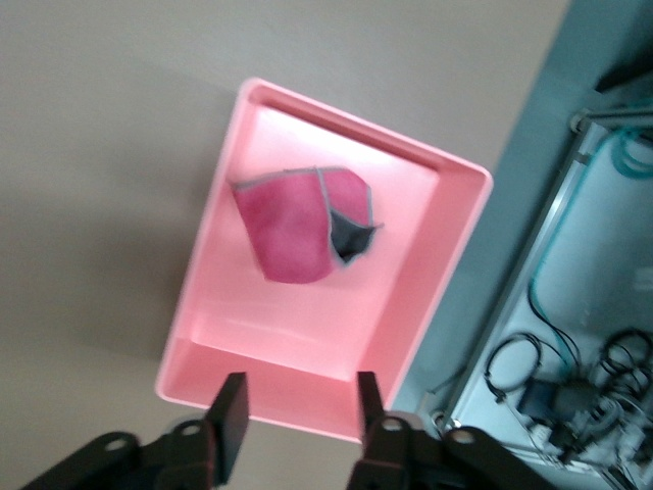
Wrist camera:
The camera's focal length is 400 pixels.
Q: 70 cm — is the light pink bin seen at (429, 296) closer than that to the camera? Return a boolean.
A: True
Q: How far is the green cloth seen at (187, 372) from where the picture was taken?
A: No green cloth in view
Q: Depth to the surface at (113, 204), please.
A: 43.0 cm
